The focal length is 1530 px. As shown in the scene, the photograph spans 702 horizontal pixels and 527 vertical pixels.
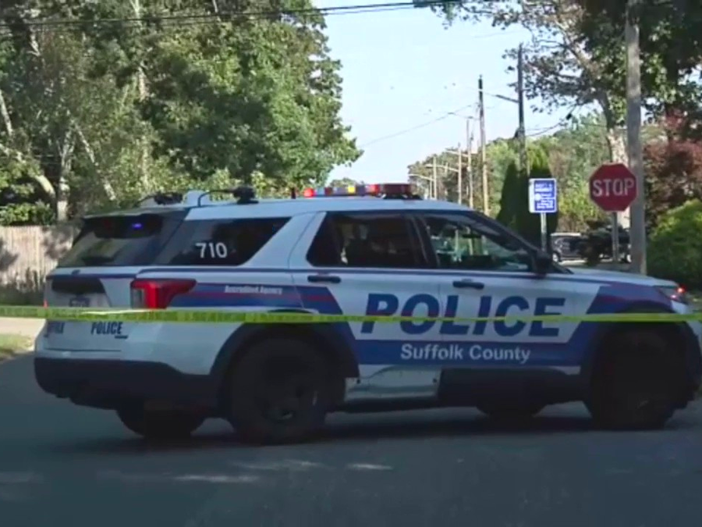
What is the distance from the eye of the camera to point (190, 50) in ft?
144

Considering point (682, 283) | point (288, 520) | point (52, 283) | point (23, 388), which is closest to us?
point (288, 520)

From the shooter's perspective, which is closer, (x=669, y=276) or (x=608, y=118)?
(x=669, y=276)

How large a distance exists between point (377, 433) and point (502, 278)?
1.76 metres

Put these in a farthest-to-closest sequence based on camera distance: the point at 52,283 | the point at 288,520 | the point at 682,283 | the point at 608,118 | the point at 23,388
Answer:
1. the point at 608,118
2. the point at 682,283
3. the point at 23,388
4. the point at 52,283
5. the point at 288,520

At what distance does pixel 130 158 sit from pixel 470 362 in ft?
91.0

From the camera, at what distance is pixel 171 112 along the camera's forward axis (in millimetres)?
43376

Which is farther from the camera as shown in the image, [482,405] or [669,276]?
[669,276]

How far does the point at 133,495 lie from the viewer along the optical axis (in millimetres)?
9721

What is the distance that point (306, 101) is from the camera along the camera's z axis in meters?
51.0

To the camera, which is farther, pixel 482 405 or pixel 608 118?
pixel 608 118

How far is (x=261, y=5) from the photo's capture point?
46366 mm

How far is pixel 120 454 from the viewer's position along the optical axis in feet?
38.6

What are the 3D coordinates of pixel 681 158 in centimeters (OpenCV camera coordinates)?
(1035, -330, 4773)

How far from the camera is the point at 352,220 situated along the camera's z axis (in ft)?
39.9

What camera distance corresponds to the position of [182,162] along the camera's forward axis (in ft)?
141

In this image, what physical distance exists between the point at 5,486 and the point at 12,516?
114cm

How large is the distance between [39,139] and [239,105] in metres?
6.35

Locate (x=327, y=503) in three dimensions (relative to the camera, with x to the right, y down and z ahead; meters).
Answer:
(-0.14, 1.45, 9.27)

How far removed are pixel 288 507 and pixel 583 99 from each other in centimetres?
4174

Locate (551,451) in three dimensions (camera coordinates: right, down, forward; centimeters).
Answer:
(150, 141, 1143)

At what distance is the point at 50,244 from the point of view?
40864 mm

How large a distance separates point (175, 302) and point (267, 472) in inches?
63.5
